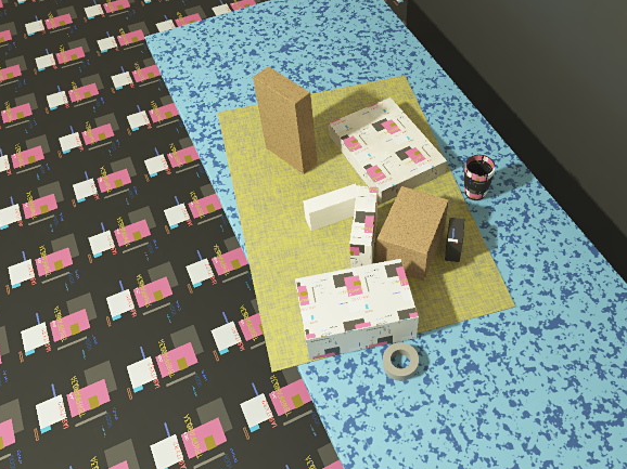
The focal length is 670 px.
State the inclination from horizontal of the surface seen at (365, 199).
0 deg
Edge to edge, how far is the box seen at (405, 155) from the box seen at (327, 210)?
4 cm
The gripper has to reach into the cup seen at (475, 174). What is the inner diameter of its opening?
5 cm
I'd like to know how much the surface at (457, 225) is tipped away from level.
0 deg
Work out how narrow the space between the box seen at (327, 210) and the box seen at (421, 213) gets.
7 cm
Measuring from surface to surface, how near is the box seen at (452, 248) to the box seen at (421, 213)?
1 cm
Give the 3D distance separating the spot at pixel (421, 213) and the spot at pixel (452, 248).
8 cm
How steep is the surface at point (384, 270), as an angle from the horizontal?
0 deg
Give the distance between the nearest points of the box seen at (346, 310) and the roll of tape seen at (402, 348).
1 cm
